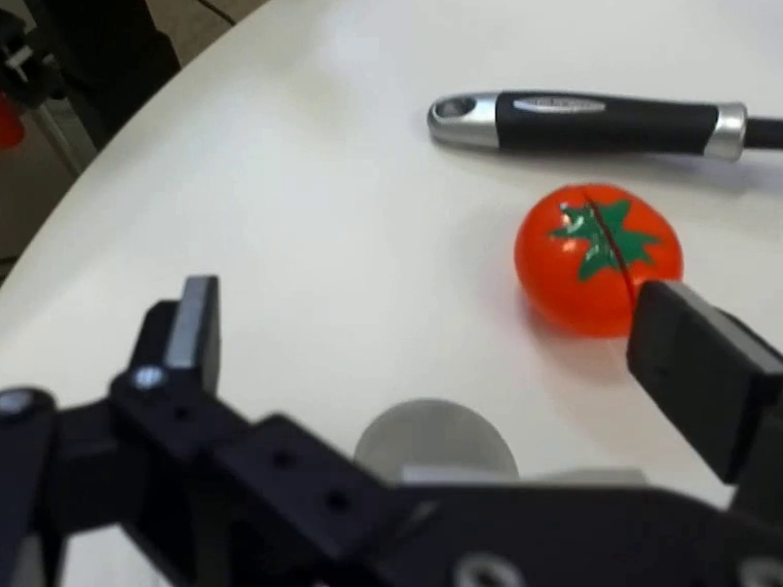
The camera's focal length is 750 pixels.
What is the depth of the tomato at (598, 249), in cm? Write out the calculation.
True size ≈ 5.7 cm
Edge pixels: (537, 317), (644, 201)
Size in pixels = √((644 - 537)² + (317 - 201)²) = 158 px
Depth = focal length · true size / size in pixels = 750 · 5.7 / 158 = 27.1 cm
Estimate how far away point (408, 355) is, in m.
0.305
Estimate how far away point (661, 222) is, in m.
0.271
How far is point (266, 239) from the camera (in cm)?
34.7
